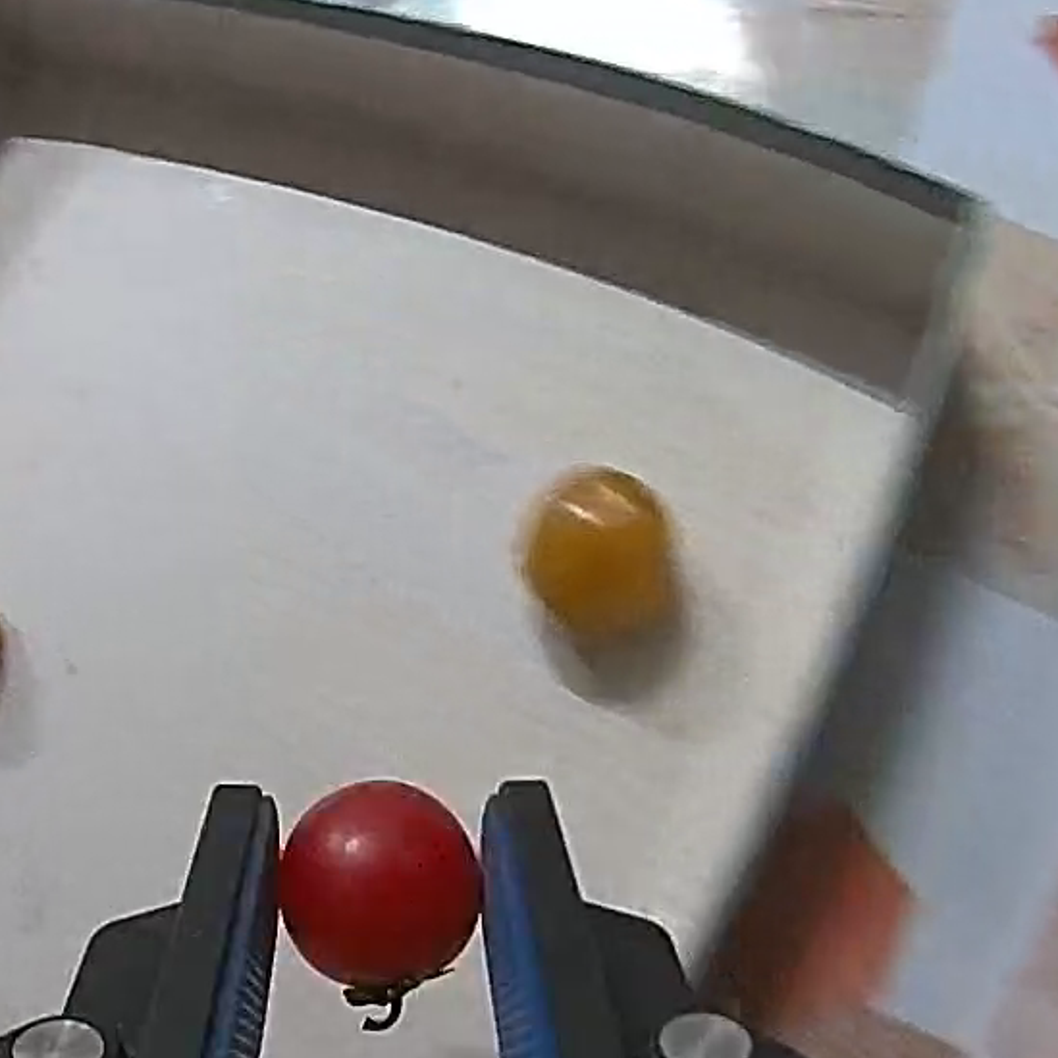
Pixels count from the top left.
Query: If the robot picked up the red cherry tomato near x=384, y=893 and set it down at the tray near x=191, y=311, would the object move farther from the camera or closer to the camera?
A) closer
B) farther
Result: B
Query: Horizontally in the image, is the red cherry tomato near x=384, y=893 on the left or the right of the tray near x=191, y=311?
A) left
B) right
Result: B
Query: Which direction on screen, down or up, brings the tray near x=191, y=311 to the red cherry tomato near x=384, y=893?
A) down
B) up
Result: A
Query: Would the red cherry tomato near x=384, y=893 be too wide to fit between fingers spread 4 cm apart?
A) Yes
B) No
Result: B
